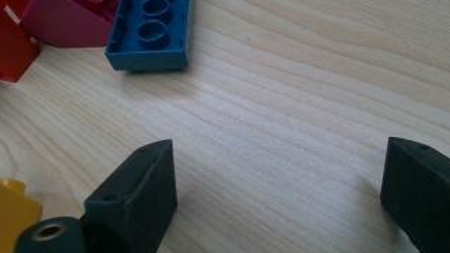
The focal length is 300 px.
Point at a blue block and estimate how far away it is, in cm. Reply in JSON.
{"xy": [148, 44], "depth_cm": 12.4}
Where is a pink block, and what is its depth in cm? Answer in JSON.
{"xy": [69, 16], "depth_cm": 12.7}
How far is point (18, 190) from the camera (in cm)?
9.8
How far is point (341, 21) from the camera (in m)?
0.15
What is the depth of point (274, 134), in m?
0.12
